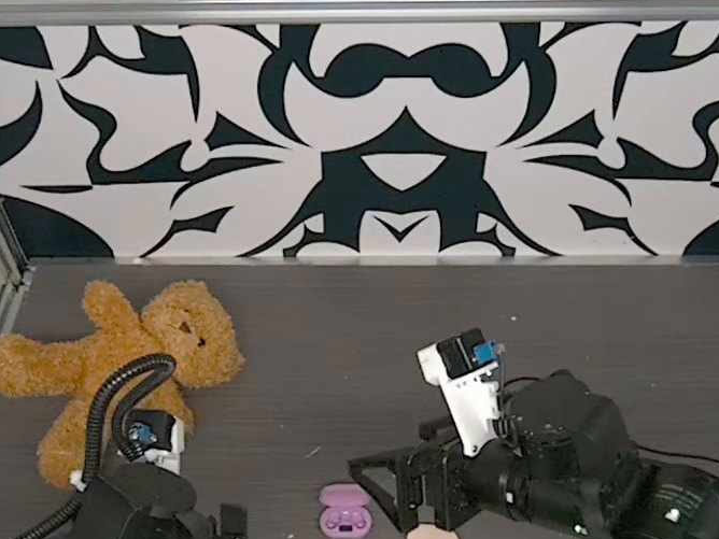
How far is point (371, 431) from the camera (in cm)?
105.1
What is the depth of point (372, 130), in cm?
111.9
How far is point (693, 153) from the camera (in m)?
1.153
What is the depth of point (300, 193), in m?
1.195
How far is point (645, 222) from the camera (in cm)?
124.7
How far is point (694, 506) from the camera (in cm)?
52.8
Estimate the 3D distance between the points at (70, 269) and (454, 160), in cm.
60.6
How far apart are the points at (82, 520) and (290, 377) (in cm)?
60.5
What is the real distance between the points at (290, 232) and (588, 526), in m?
0.813
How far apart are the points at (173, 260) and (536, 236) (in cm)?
56.3
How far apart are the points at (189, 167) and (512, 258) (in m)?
0.513
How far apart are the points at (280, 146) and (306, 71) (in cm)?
12.0
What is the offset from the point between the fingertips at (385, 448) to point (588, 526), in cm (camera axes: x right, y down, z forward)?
13.1, 3.2, -16.9
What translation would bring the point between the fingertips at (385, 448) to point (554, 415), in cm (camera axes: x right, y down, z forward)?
10.5, -4.3, -18.5
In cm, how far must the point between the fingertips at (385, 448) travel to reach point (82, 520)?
28.4
